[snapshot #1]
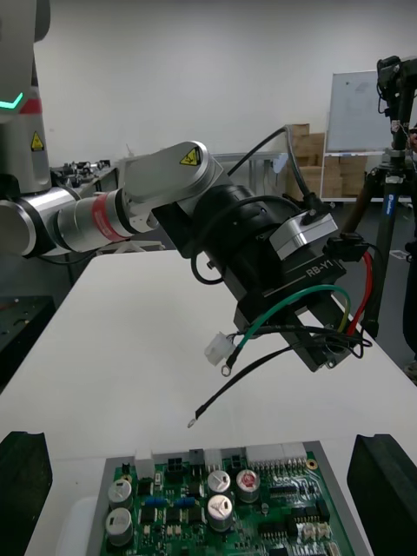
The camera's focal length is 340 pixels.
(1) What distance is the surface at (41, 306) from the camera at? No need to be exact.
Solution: 7 ft
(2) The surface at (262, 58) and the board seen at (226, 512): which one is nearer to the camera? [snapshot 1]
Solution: the board seen at (226, 512)
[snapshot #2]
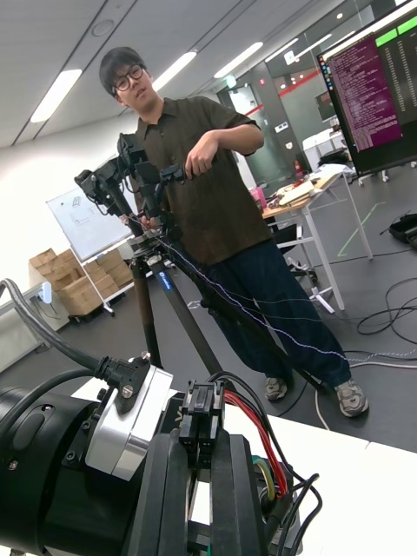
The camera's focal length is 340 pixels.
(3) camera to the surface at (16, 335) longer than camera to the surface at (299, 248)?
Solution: yes
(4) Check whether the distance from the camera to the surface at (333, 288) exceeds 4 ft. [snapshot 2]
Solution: yes
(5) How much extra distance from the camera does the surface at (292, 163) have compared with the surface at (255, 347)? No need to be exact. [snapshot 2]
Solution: 13 ft
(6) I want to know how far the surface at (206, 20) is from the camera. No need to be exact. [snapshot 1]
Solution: 14 ft
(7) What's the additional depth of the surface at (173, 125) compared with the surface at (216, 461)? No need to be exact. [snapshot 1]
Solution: 14 ft
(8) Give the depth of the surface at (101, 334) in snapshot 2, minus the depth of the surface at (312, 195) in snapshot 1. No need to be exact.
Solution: 12 ft
